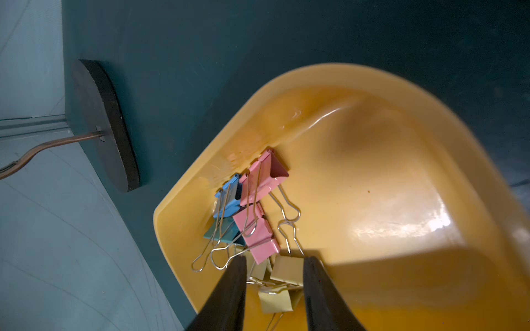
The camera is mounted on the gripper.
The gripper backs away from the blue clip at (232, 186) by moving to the right.
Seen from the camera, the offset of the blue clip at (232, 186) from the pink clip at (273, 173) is 3.8cm to the left, 1.4cm down and 3.3cm forward.
